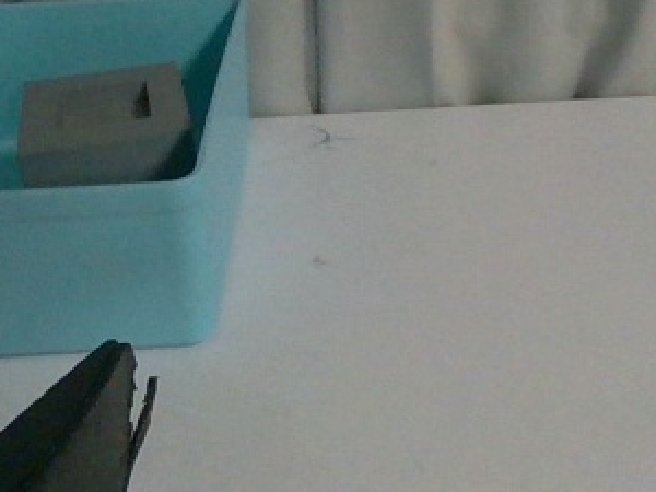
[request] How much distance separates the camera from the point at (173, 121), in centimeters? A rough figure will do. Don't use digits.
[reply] Forty-seven centimetres
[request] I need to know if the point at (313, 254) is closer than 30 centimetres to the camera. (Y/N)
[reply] N
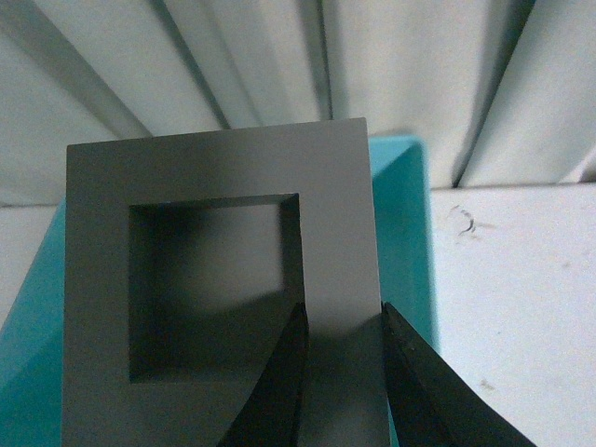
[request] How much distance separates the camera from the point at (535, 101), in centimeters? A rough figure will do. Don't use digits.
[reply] Twenty-four centimetres
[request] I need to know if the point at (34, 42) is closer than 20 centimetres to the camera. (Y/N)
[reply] N
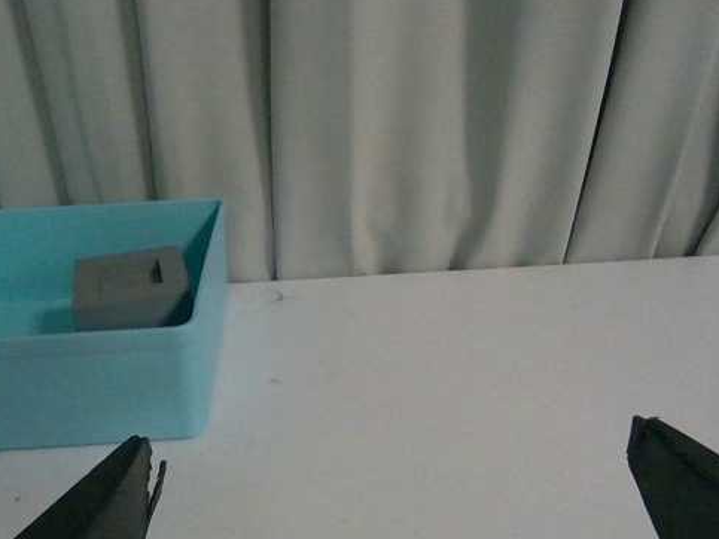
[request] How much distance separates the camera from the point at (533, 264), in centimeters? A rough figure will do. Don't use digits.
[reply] Sixty-seven centimetres
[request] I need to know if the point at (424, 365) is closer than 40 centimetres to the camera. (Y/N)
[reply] N
